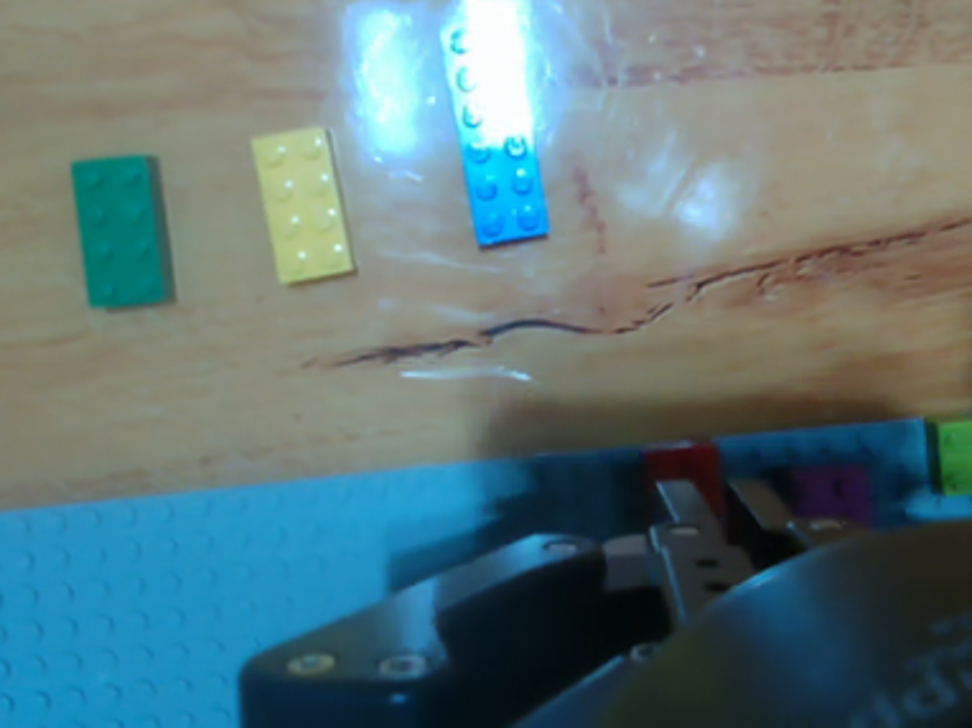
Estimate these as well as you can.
How wide do my fingers need to spread to hold the yellow brick near (293,154)?
Answer:
about 1.7 cm
The length of the yellow brick near (293,154) is what?
Answer:
about 3.2 cm
